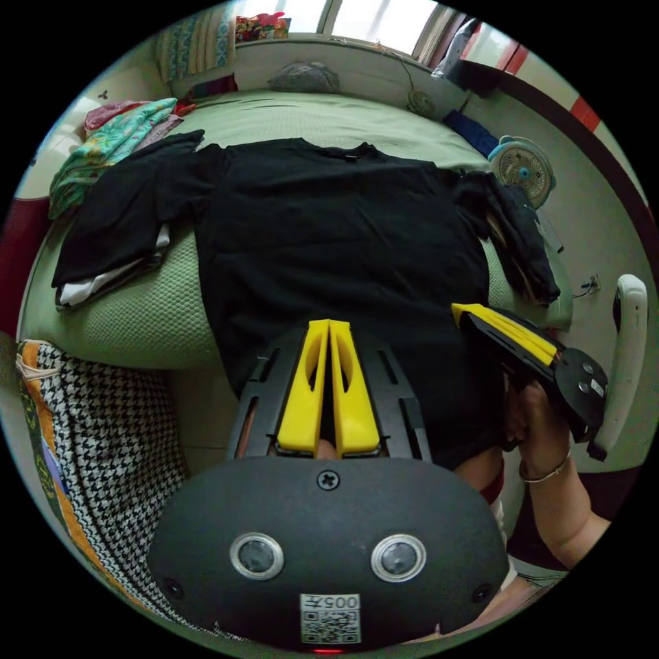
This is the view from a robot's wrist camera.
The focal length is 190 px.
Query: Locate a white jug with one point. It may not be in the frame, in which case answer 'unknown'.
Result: unknown
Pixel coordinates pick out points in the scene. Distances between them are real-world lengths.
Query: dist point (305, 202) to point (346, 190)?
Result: 8.0 cm
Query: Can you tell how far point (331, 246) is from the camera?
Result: 24.5 cm
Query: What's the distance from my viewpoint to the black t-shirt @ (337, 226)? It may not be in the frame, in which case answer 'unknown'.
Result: 25.3 cm
